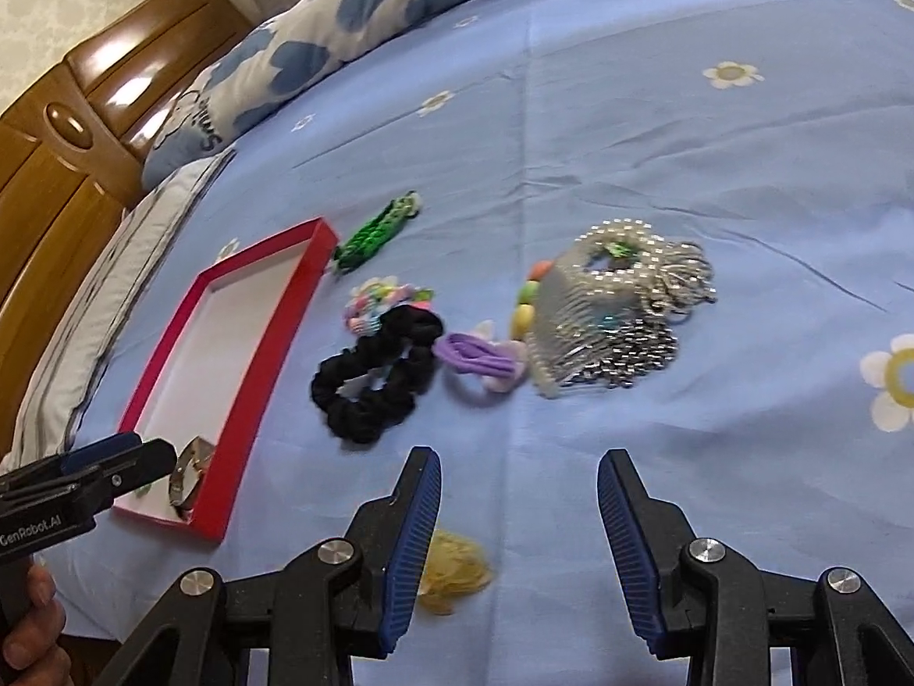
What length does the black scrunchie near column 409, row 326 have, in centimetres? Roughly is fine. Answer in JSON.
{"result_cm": 8}

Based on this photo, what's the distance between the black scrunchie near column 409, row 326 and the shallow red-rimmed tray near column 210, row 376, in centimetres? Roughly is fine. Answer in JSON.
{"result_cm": 24}

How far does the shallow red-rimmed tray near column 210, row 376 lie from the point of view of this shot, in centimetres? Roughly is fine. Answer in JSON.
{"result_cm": 37}

